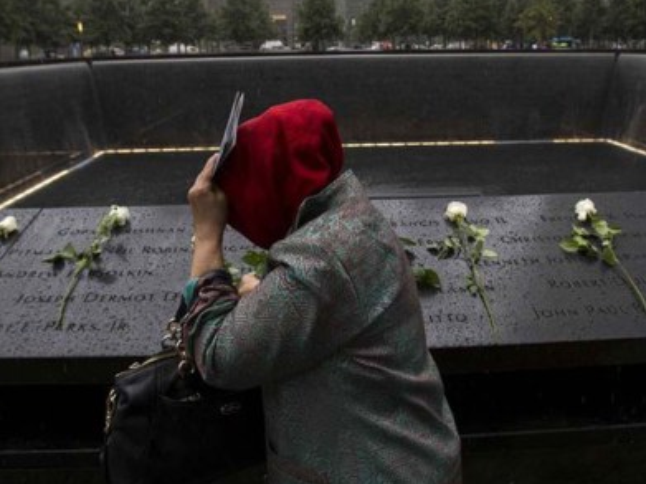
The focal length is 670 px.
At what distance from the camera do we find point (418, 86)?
13.9 meters

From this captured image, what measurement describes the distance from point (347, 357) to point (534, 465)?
1619mm

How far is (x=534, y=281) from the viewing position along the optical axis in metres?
2.77

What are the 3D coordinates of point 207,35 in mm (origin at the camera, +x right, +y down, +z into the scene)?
(-8436, -15076, 48219)

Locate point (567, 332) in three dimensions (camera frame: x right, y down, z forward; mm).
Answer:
(881, 325, 2482)

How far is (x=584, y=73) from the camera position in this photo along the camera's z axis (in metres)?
14.1

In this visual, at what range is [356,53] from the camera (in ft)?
48.9

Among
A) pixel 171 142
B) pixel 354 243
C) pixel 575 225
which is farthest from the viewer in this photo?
pixel 171 142

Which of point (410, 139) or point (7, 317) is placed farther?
point (410, 139)

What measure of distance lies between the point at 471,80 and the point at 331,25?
30.7 meters

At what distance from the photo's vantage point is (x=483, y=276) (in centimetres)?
277

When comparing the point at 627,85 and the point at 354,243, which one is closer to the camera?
the point at 354,243

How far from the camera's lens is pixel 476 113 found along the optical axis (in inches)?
548

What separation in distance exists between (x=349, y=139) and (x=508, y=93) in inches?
136

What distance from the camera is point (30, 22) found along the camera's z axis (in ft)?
135

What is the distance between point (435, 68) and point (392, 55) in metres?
0.98

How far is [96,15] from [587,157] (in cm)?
3795

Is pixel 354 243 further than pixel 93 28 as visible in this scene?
No

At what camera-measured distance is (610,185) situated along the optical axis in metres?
9.34

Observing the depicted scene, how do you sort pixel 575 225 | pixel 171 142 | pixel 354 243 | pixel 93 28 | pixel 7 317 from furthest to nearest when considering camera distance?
1. pixel 93 28
2. pixel 171 142
3. pixel 575 225
4. pixel 7 317
5. pixel 354 243

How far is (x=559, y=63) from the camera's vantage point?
1411cm

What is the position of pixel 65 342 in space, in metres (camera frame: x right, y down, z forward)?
(-0.92, 0.36, 2.39)

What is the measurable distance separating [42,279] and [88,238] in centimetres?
34
